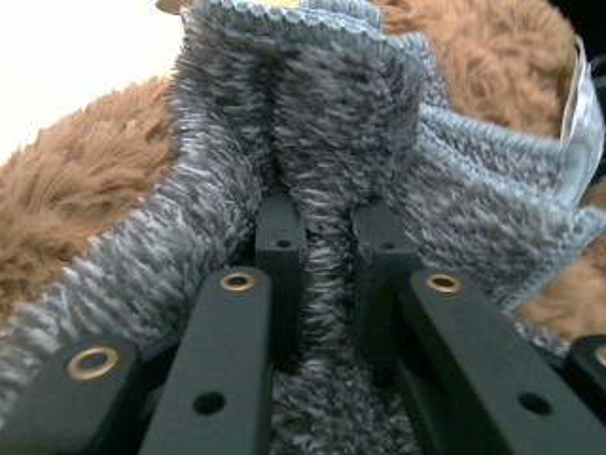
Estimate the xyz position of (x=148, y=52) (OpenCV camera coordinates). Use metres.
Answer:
(-0.131, -0.148, 0.340)

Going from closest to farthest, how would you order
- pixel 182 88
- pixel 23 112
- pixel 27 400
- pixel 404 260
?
pixel 27 400
pixel 404 260
pixel 182 88
pixel 23 112

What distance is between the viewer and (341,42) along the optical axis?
0.296 feet

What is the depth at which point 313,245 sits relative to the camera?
3.79 inches

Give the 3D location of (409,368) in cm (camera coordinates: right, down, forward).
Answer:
(1.9, 2.6, 7.5)

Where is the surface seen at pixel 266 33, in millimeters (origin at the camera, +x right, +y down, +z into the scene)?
(-8, -44, 92)

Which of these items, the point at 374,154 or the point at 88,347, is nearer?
the point at 88,347

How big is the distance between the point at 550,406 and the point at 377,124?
2.58 inches

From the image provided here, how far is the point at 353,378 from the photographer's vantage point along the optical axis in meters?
0.090

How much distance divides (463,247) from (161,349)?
0.077 metres

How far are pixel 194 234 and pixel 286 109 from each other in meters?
0.036

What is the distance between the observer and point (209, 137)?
10.0cm

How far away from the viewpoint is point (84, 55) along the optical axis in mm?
320

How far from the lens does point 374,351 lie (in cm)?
8.6

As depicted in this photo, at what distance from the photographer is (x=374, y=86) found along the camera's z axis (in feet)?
0.302

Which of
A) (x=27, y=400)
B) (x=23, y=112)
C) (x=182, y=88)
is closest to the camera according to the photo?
(x=27, y=400)

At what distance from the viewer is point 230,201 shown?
0.095m

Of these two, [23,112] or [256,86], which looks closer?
[256,86]

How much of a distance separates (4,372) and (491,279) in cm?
10.9

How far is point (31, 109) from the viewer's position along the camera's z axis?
0.266m

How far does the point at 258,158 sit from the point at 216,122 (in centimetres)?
1.4

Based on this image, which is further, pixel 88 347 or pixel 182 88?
pixel 182 88

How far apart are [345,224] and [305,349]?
0.099 feet
